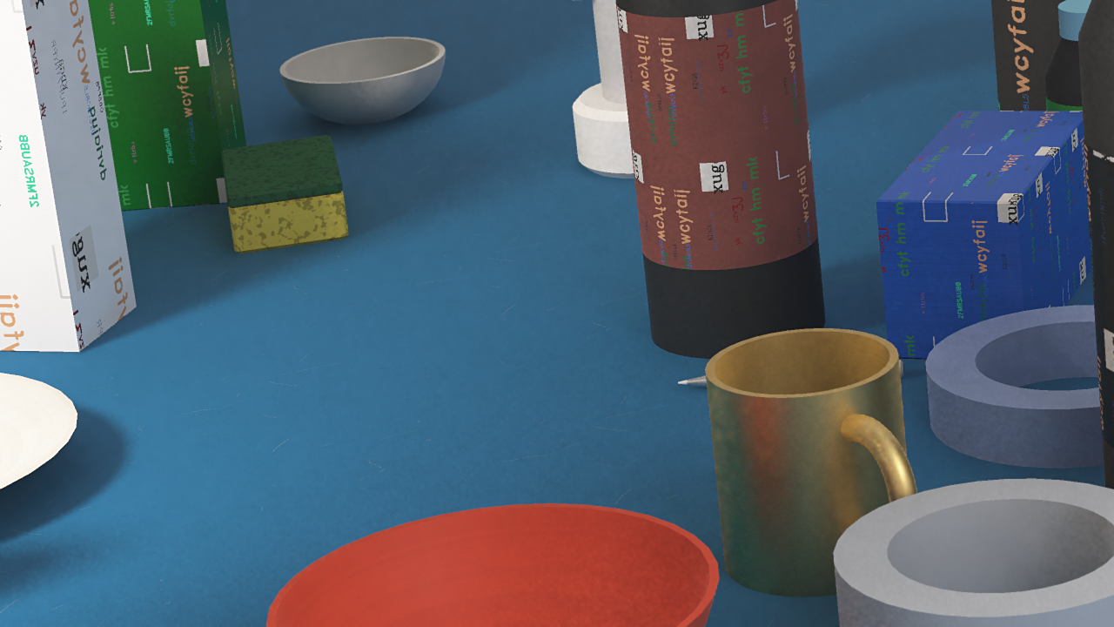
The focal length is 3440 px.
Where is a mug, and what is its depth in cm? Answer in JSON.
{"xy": [802, 451], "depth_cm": 120.1}
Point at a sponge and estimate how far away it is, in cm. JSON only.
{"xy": [284, 194], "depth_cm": 166.1}
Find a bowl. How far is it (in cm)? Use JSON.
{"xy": [365, 77], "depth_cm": 191.0}
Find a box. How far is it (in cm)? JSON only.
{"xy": [984, 225], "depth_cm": 140.0}
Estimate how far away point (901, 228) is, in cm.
141.4
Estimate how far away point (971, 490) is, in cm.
117.2
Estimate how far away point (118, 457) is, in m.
1.427
